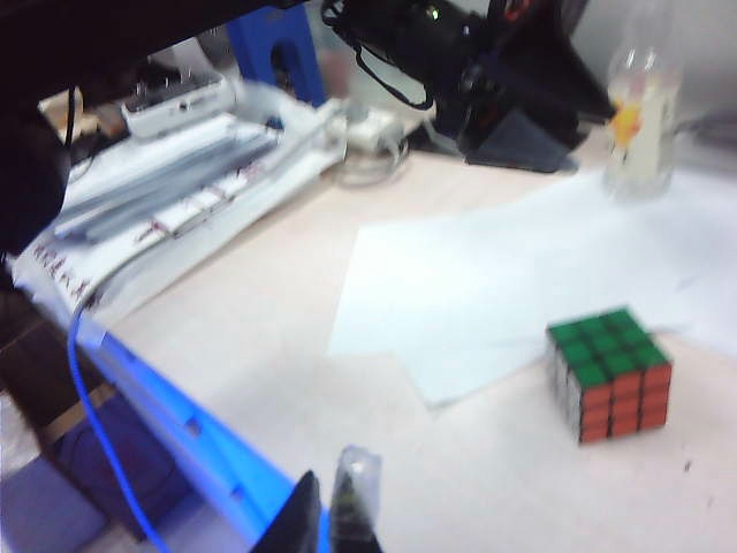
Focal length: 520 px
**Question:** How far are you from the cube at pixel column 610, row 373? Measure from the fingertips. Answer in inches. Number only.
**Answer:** 10.7

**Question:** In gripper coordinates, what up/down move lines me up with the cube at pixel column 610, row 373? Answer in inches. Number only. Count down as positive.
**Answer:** 5.4

